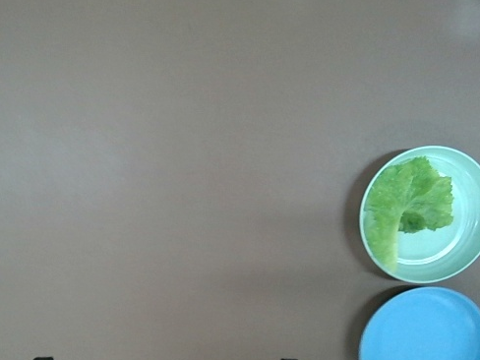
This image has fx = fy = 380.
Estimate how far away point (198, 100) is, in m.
0.55
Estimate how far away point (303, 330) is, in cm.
59.3
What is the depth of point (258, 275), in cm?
58.0
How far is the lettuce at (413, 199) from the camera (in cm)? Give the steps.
Physical size ~ 14.1 cm
Opposite edges: (366, 239), (441, 176)
Size in pixels = sqrt((441 - 366)**2 + (239 - 176)**2) = 98 px
Distance from the camera = focal length * physical size / size in pixels = 380 * 14.1 / 98 = 54.7 cm
